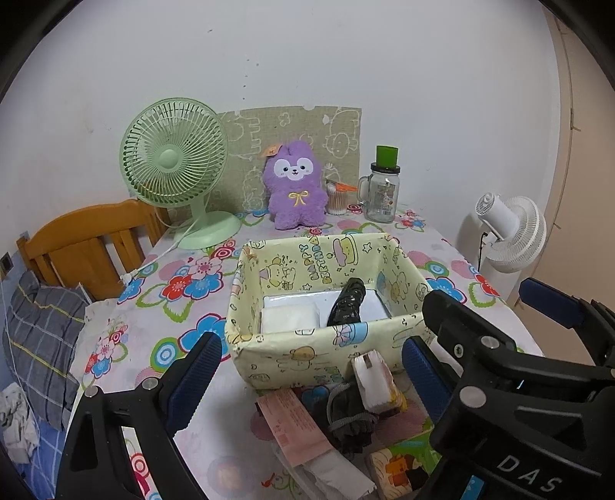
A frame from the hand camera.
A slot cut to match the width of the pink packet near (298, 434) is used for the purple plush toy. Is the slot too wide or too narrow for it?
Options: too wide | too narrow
too narrow

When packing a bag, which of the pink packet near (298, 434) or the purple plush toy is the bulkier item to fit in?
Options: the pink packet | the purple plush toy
the purple plush toy

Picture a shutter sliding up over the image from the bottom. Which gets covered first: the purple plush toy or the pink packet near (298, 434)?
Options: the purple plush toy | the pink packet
the pink packet

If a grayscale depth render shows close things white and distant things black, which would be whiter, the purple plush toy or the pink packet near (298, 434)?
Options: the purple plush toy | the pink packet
the pink packet

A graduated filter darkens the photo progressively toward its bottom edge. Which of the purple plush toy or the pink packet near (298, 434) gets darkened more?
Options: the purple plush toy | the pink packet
the pink packet

